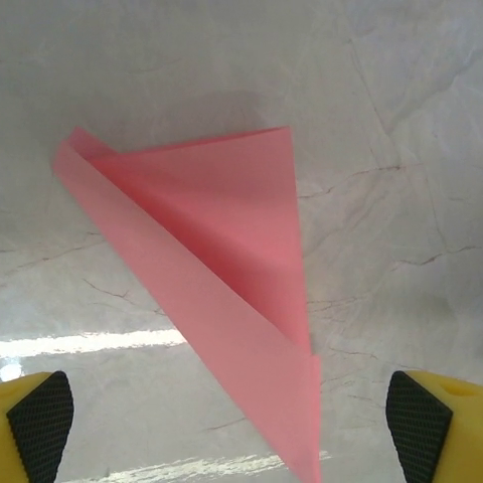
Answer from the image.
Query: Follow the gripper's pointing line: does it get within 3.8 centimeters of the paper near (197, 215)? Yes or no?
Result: Yes.
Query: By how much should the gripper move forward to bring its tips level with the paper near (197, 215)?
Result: Roughly 7.2 centimeters.
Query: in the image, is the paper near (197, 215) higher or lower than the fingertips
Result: Higher.
